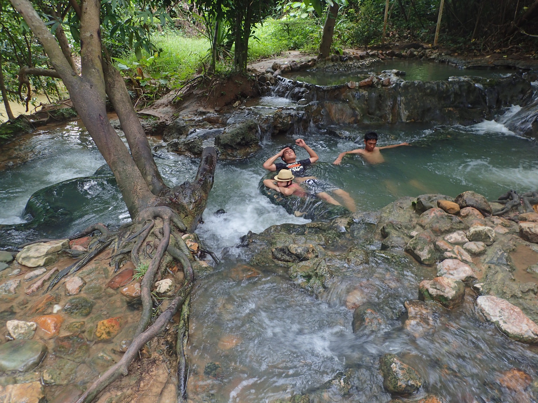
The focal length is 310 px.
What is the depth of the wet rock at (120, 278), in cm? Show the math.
Edges: (109, 287), (133, 269)
Actual size ≈ 26.8 cm
Size in the image = sqrt((133 - 109)^2 + (287 - 269)^2) = 30 px
Distance = focal length * actual size / size in the image = 310 * 26.8 / 30 = 276.9 cm
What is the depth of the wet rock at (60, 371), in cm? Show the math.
Edges: (42, 372), (75, 372)
Actual size ≈ 21.4 cm
Size in the image = 75 - 42 = 33 px
Distance = focal length * actual size / size in the image = 310 * 21.4 / 33 = 201.0 cm
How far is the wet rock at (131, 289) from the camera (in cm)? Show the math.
Edges: (120, 290), (140, 290)
Actual size ≈ 17.6 cm
Size in the image = 140 - 120 = 20 px
Distance = focal length * actual size / size in the image = 310 * 17.6 / 20 = 272.8 cm
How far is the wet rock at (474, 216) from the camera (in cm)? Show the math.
Edges: (466, 207), (484, 225)
Actual size ≈ 28.3 cm
Size in the image = sqrt((484 - 466)^2 + (225 - 207)^2) = 25 px
Distance = focal length * actual size / size in the image = 310 * 28.3 / 25 = 350.9 cm
